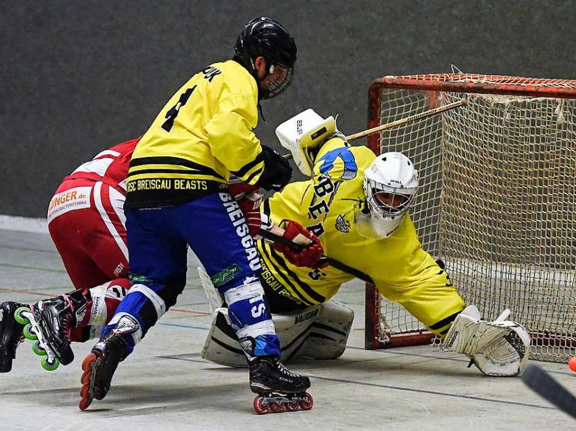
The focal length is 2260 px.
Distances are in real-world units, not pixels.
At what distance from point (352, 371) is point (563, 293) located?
8.08ft

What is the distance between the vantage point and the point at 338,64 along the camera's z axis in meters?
18.9

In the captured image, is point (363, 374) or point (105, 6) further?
point (105, 6)

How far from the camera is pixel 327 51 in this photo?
19.0 meters

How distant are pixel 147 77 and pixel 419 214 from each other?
5815 millimetres

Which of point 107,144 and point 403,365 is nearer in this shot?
point 403,365

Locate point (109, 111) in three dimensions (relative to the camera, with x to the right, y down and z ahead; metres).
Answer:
(-1.68, -0.98, 21.30)

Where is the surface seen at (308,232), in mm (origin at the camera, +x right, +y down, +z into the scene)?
(89, 76, 9804)

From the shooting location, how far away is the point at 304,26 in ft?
62.8

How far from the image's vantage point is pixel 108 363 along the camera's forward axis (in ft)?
28.3

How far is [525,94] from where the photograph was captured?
10.9m

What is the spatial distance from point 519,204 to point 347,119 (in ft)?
17.8

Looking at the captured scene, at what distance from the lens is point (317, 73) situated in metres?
19.1

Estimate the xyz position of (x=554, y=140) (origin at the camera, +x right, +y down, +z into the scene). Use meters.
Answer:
(1.72, -0.48, 14.58)

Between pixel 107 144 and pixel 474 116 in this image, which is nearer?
pixel 474 116

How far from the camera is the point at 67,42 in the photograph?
71.2ft

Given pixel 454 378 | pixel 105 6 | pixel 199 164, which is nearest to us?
pixel 199 164

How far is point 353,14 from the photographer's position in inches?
736

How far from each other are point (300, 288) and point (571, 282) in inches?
98.1

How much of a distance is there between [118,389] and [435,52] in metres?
8.73

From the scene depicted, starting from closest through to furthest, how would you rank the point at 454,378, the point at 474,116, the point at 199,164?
1. the point at 199,164
2. the point at 454,378
3. the point at 474,116

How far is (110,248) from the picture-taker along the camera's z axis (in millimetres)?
9828

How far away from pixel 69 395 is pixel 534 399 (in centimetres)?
195
